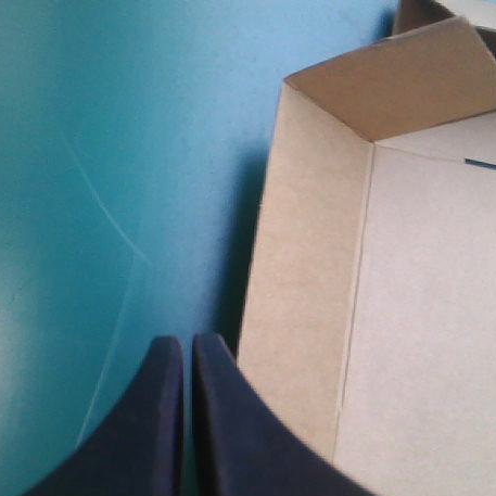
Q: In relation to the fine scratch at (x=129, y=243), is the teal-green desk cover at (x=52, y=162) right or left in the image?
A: Left
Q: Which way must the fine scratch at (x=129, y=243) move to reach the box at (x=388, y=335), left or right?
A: Right
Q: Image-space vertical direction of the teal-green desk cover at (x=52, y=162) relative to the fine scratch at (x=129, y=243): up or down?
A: Up
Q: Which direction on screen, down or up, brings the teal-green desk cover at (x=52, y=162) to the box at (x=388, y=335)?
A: Down
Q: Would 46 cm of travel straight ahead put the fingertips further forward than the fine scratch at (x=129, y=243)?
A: Yes
